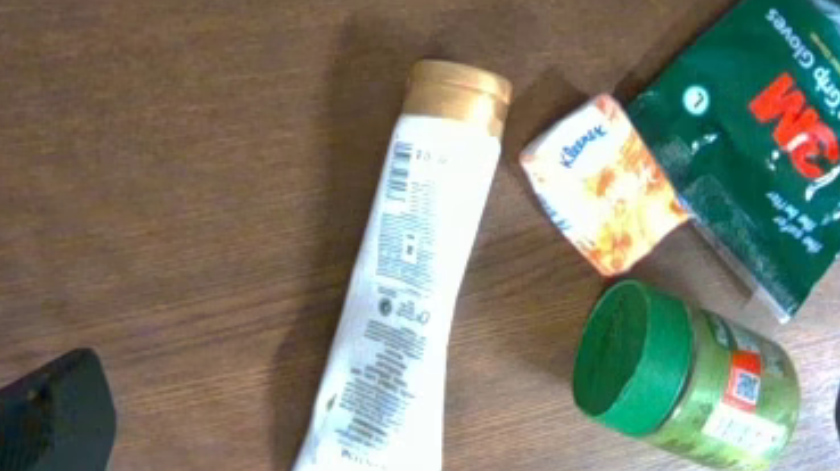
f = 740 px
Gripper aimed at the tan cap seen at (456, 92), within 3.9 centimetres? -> no
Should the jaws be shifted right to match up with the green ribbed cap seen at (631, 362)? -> yes
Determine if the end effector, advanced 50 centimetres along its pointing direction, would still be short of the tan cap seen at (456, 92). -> no
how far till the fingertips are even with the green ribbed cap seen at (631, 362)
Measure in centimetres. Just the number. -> 17.0
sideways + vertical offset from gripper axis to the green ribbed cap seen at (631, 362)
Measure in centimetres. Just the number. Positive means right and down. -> (6.6, 15.7)
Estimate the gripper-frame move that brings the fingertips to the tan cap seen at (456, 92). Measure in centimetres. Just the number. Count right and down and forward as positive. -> (-1.0, 5.5, 22.6)
